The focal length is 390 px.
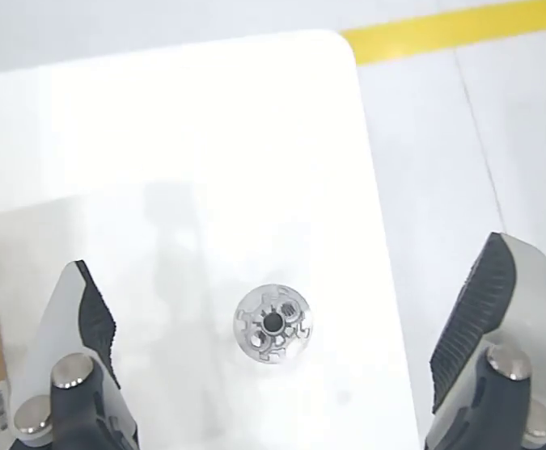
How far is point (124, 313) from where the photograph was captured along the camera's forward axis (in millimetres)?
333

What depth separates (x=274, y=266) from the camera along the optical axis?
13.19 inches

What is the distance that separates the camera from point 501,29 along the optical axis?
0.913m

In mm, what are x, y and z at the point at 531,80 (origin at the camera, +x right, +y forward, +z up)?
(641, 904, 355)

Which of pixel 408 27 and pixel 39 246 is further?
pixel 408 27

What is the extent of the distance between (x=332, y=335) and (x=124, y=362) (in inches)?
6.79

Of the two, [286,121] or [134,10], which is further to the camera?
[134,10]

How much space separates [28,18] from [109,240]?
2.738 ft

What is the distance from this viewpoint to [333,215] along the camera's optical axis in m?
0.337

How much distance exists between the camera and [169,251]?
33.5 cm

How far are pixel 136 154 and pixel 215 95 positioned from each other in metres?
0.084

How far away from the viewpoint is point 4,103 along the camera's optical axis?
339 millimetres

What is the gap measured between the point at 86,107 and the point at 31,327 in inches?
7.34

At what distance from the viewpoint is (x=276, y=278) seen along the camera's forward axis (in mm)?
335

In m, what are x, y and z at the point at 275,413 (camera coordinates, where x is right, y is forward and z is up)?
(0.002, 0.331, -0.160)

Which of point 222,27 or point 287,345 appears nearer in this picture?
point 287,345

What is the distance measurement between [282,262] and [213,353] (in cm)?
9.4

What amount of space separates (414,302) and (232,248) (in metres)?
0.651

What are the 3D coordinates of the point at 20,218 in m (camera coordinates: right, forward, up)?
(-0.208, 0.335, 0.004)

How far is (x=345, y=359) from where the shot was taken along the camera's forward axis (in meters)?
0.333

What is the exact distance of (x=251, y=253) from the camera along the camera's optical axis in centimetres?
33.5
